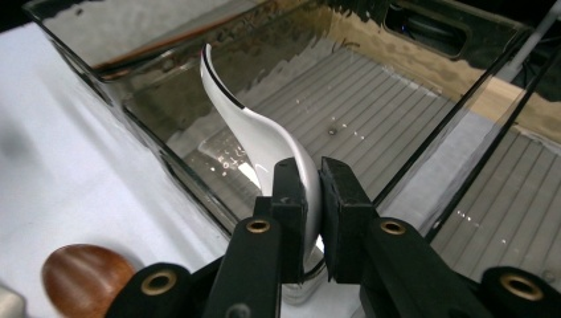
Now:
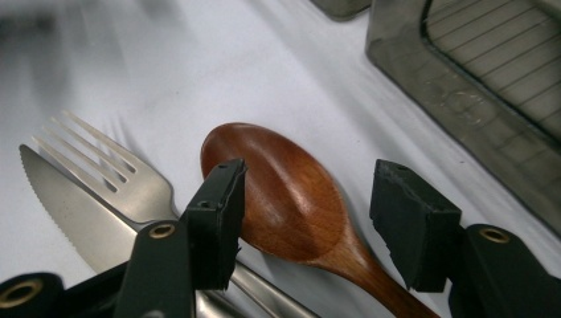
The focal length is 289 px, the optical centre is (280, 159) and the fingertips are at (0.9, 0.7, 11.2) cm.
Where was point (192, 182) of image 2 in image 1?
[41, 292]
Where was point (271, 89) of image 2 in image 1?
[104, 208]
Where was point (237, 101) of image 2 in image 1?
[78, 221]
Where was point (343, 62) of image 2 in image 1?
[153, 180]
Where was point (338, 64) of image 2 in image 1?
[149, 181]
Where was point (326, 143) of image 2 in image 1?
[138, 241]
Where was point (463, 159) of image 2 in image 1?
[219, 234]
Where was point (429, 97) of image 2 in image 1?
[205, 193]
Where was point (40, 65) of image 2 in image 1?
out of view
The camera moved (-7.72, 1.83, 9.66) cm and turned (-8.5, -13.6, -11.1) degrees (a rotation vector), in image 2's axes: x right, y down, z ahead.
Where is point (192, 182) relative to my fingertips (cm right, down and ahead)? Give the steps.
In image 1: (41, 292)
Lens distortion: small
With the camera's turn undone = (41, 292) rotated by (8.5, 13.6, 11.1) degrees = (133, 195)
Shift in x = 133 - 192 = -59 px
Pixels from centre = 133 - 280 = -147 px
Depth = (focal length * move right - pixels from centre * move ahead) / shift = (289 * (-7.72) - (-147) * 9.66) / (-59) = (-2231.08 - (-1420.02)) / (-59) = -811.06 / (-59) = 13.7 cm
Right of the camera = (x - centre x) * depth / focal length = (192 - 280) * 13.7 / 289 = -4.2 cm
Down from the camera = (y - centre y) * depth / focal length = (182 - 159) * 13.7 / 289 = 1.1 cm
From the fingertips = (right, down, depth) - fingertips = (-4.2, 1.1, 13.7) - (0.9, 0.7, 11.2) = (-5.1, 0.4, 2.5) cm
If I closed now, would that point be between the fingertips? no
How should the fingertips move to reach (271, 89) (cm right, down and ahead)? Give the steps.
In image 1: (104, 208)
Lens distortion: small
With the camera's turn undone = (104, 208) rotated by (8.5, 13.6, 11.1) degrees = (187, 137)
Shift in x = 187 - 271 = -84 px
Pixels from centre = 187 - 280 = -93 px
Depth = (focal length * move right - pixels from centre * move ahead) / shift = (289 * (-7.72) - (-93) * 9.66) / (-84) = (-2231.08 - (-898.38)) / (-84) = -1332.7 / (-84) = 15.9 cm
Right of the camera = (x - centre x) * depth / focal length = (271 - 280) * 15.9 / 289 = -0.5 cm
Down from the camera = (y - centre y) * depth / focal length = (89 - 159) * 15.9 / 289 = -3.9 cm
From the fingertips = (right, down, depth) - fingertips = (-0.5, -3.9, 15.9) - (0.9, 0.7, 11.2) = (-1.4, -4.6, 4.7) cm
If I closed now, would that point be between the fingertips? no
